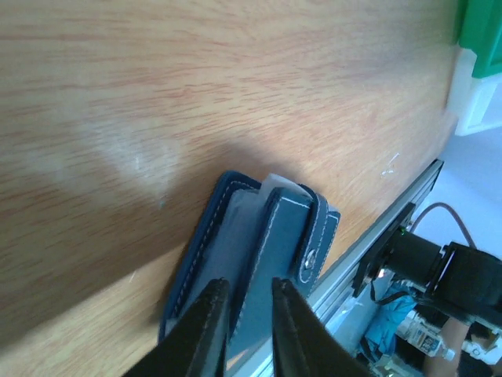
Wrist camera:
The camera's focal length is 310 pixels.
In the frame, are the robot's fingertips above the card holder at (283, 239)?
No

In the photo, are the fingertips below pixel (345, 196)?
Yes

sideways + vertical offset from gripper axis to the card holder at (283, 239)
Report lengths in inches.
Right 0.4 in, then up 0.4 in

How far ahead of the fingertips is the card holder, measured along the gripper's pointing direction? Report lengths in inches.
0.7 in

